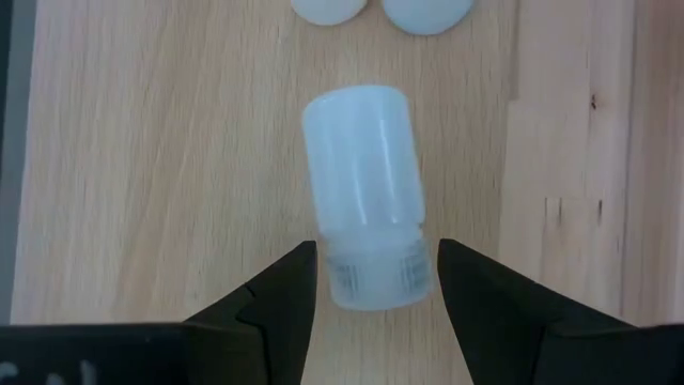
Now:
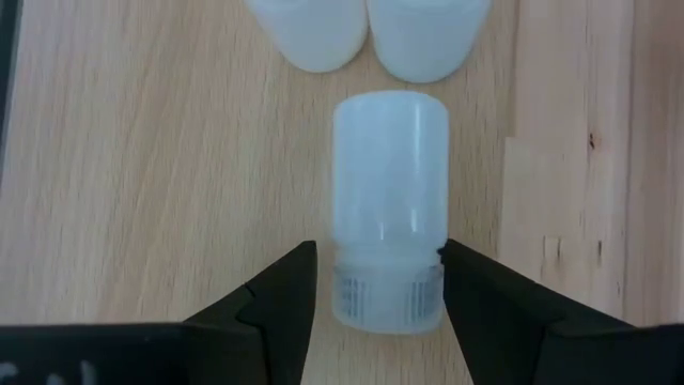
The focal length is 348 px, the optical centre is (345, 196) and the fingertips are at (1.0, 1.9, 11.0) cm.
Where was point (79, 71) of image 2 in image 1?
[96, 31]
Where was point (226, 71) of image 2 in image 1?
[239, 24]
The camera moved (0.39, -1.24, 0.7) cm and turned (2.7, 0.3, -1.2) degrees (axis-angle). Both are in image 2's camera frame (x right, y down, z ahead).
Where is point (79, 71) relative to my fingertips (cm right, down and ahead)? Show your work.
Match in image 1: (96, 31)
Lens distortion: small
With the camera's turn undone = (96, 31) rotated by (-2.7, -0.3, 1.2) degrees = (102, 45)
Disparity in y = 45 − 71 = -26 px
Pixels from centre = 45 − 196 = -151 px
Depth = (focal length × move down − pixels from centre × move ahead) ÷ disparity = (348 × (-1.24) − (-151) × 0.7) ÷ (-26) = (-431.52 − (-105.7)) ÷ (-26) = -325.82 ÷ (-26) = 12.5 cm
Right of the camera ≈ -9.7 cm
Down from the camera ≈ -4.6 cm
Offset = (right, down, depth) − fingertips = (-9.7, -4.6, 12.5) − (1.0, 1.9, 11.0) = (-10.7, -6.5, 1.5) cm
Would closing now pinch that exact spot? no
